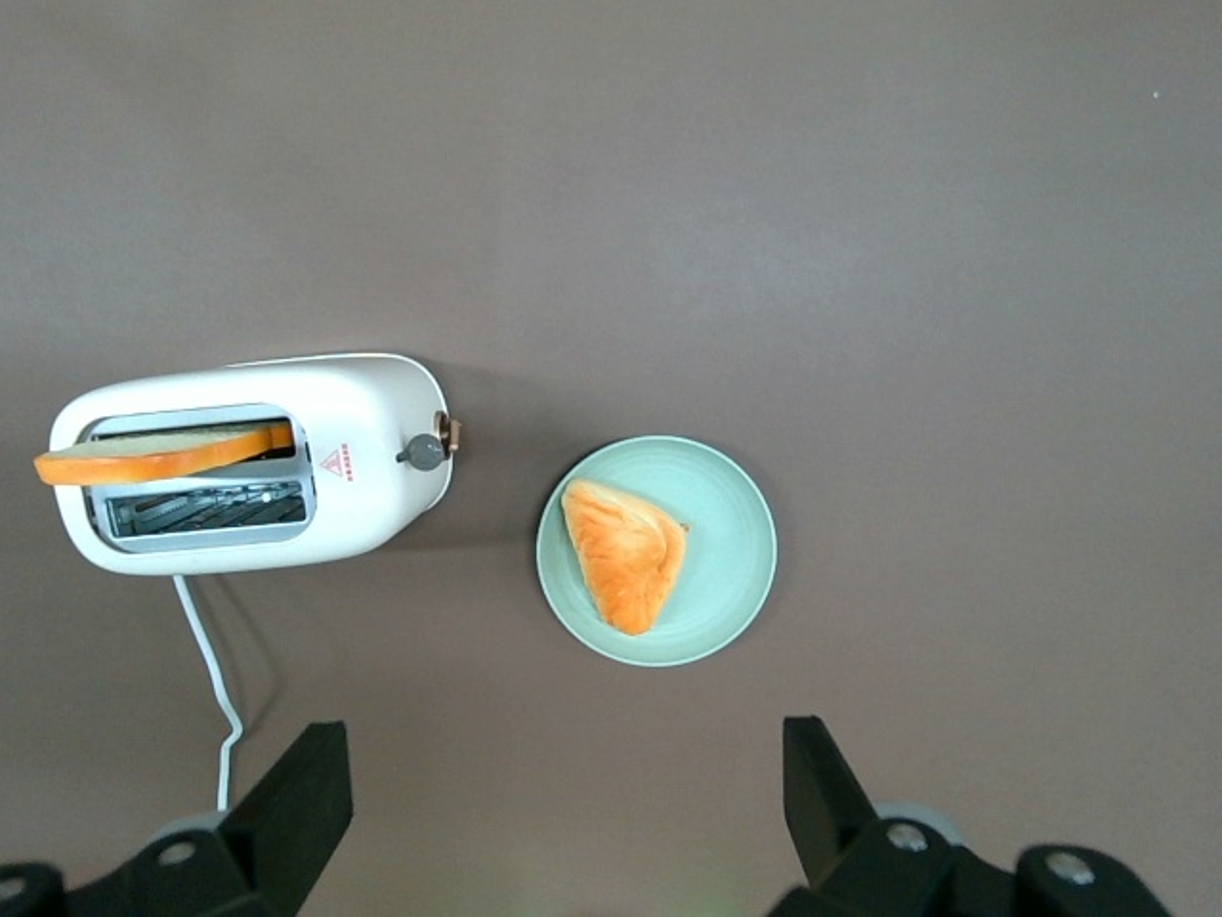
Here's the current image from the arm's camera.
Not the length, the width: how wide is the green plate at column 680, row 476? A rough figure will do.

Approximately 8 inches.

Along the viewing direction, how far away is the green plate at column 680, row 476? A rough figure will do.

That's 24 inches.

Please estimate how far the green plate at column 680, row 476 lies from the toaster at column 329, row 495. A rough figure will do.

Estimated: 11 inches.

